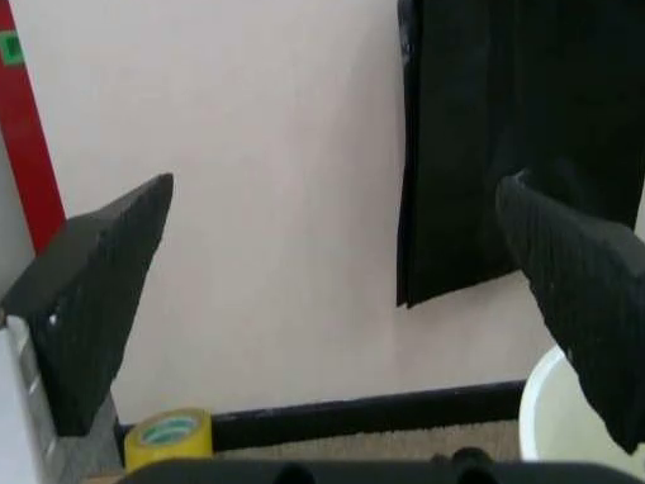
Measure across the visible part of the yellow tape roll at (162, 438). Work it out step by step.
True size ≈ 11.9 cm
Edge pixels: (124, 447), (211, 429)
Size in the image = √((211 − 124)² + (447 − 429)²) = 89 px
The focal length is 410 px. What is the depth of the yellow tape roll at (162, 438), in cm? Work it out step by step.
Distance = focal length × true size / size in the image = 410 × 11.9 / 89 = 54.8 cm
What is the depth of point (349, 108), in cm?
52.4
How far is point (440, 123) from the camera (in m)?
0.44
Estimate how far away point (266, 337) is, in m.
0.62
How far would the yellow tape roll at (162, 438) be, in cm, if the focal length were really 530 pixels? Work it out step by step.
Distance = focal length × true size / size in the image = 530 × 11.9 / 89 = 70.9 cm
